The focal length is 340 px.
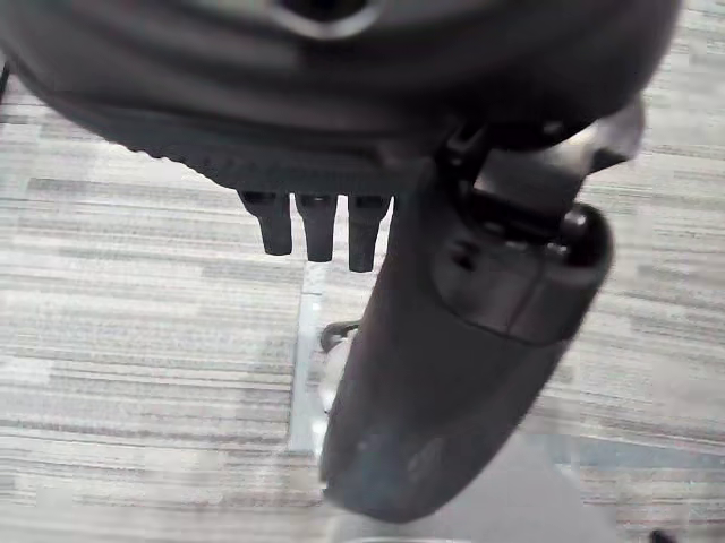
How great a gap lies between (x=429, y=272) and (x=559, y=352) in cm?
2.9

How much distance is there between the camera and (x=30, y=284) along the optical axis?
57.9 cm

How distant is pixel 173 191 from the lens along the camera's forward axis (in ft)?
2.029

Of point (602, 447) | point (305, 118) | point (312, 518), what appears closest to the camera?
point (305, 118)

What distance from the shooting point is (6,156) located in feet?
2.001

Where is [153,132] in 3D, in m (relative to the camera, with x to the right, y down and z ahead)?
(-0.031, -0.023, 0.051)

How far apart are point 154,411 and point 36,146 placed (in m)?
0.529

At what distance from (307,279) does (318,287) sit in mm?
25

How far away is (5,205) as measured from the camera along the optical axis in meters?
0.596

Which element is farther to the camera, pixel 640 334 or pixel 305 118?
pixel 640 334

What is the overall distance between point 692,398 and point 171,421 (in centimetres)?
95.5

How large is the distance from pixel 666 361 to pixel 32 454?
113.1 centimetres

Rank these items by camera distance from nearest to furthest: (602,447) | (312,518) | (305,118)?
(305,118) → (312,518) → (602,447)

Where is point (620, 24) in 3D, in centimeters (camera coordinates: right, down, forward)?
(2.8, -2.9, 3.7)

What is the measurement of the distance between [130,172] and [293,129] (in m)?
0.725

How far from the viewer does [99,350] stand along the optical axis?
1.870 feet

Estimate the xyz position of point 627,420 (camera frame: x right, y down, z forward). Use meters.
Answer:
(0.496, 0.255, 0.635)

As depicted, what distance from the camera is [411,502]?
0.362 feet

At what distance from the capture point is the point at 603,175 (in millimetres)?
697

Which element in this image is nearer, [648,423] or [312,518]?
[312,518]

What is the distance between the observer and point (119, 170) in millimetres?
619

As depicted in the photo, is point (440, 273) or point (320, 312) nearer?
point (440, 273)

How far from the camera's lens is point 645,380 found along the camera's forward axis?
647mm
